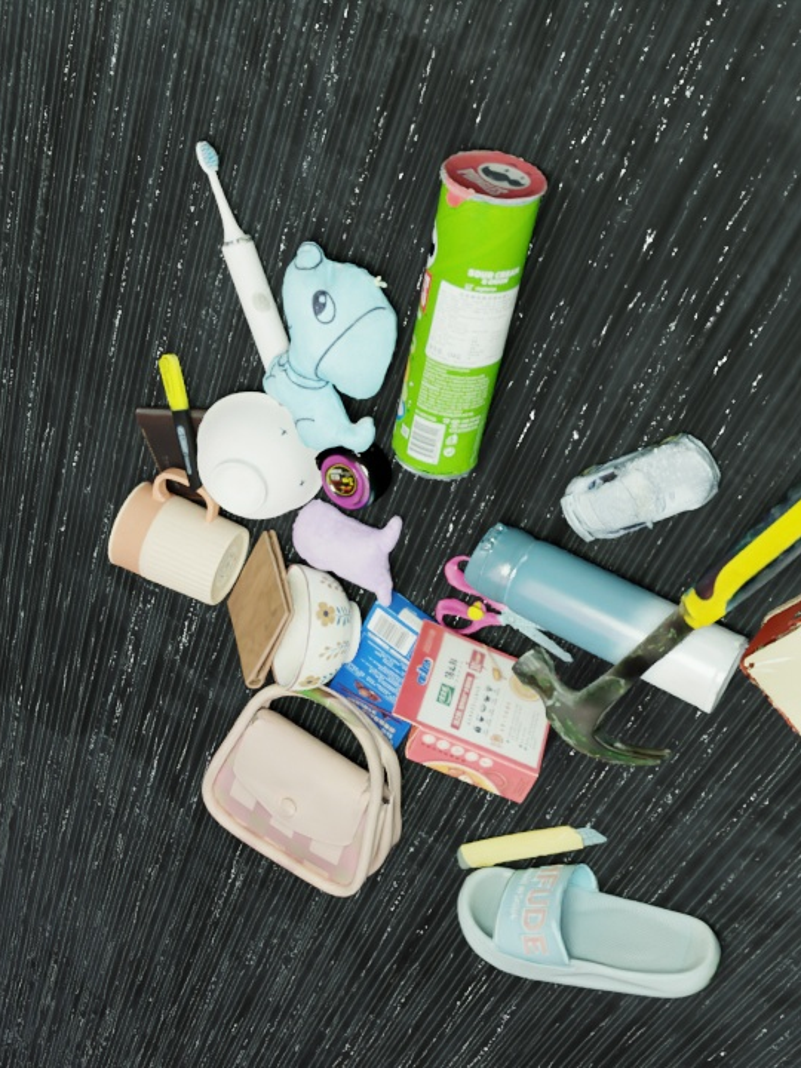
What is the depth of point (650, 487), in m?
0.97
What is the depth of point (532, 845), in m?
1.26
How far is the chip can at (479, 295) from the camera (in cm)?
97.9
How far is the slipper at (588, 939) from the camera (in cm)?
122.1
